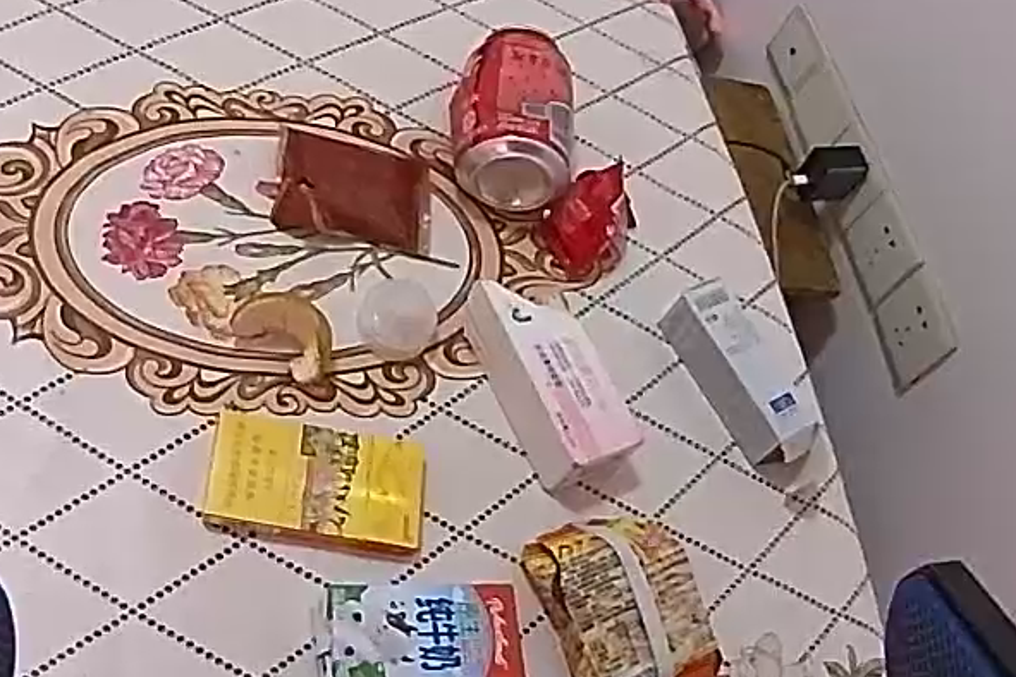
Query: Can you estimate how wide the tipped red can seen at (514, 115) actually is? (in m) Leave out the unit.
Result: 0.056
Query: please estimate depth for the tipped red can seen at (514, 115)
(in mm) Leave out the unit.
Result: 475
